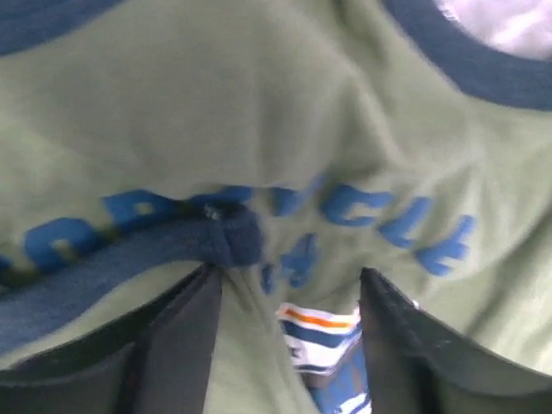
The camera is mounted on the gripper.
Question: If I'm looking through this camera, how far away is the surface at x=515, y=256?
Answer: The picture puts the surface at x=515, y=256 at a depth of 19.2 centimetres.

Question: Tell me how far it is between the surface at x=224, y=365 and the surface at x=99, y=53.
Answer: Going straight from the surface at x=224, y=365 to the surface at x=99, y=53 covers 12.3 centimetres.

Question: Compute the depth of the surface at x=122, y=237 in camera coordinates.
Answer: In this image, the depth of the surface at x=122, y=237 is roughly 14.3 centimetres.

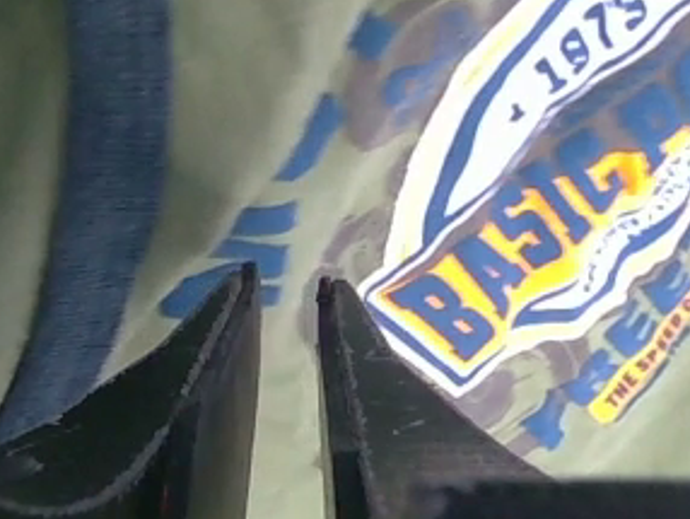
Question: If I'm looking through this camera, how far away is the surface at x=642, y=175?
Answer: The picture puts the surface at x=642, y=175 at a depth of 26.3 centimetres.

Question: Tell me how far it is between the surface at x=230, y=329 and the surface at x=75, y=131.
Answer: Going straight from the surface at x=230, y=329 to the surface at x=75, y=131 covers 5.1 centimetres.

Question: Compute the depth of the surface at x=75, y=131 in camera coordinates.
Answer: In this image, the depth of the surface at x=75, y=131 is roughly 14.8 centimetres.

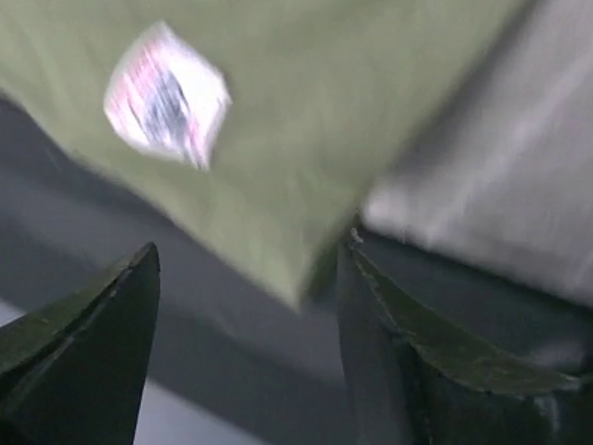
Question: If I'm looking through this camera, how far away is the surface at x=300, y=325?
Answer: The picture puts the surface at x=300, y=325 at a depth of 21.8 centimetres.

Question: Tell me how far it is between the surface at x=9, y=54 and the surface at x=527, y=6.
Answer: Going straight from the surface at x=9, y=54 to the surface at x=527, y=6 covers 19.5 centimetres.

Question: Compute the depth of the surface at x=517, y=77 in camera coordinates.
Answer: In this image, the depth of the surface at x=517, y=77 is roughly 15.1 centimetres.

